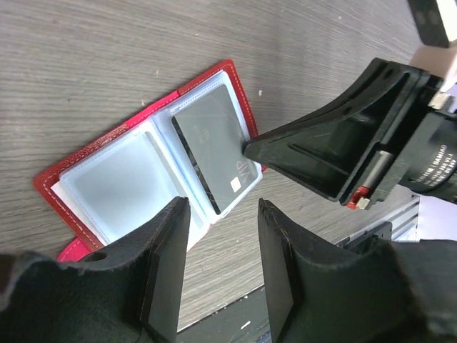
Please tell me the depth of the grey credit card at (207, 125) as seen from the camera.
About 20.3 cm.

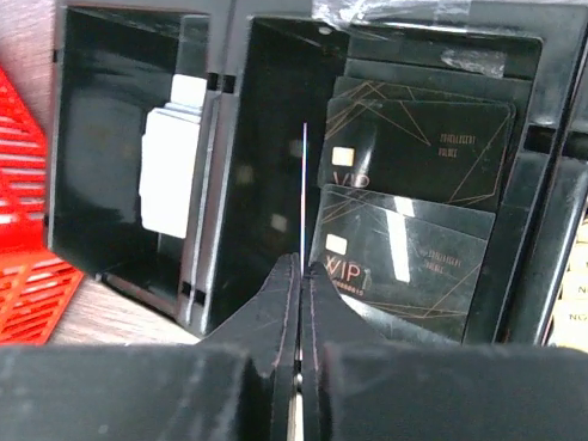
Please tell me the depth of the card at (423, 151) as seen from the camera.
About 20.7 cm.

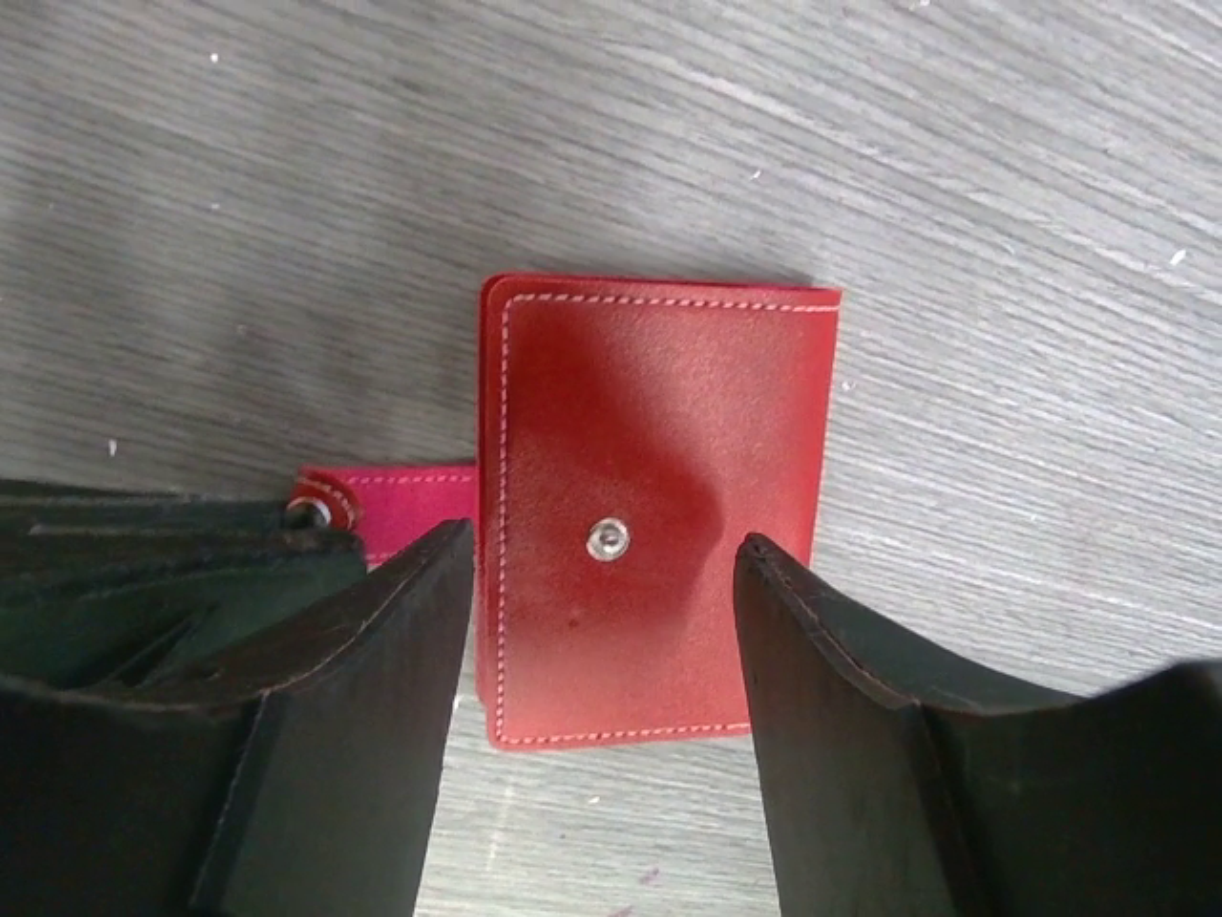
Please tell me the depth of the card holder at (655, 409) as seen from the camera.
About 15.1 cm.

